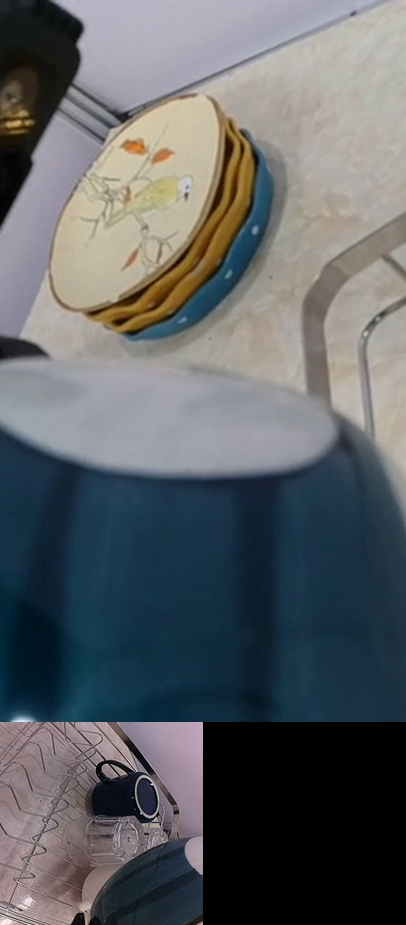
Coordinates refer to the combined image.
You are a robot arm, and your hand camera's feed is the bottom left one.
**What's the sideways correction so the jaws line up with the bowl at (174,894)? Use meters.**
right 0.025

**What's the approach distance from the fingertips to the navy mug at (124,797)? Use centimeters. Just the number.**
21.4

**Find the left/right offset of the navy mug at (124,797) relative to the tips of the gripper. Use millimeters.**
right 32

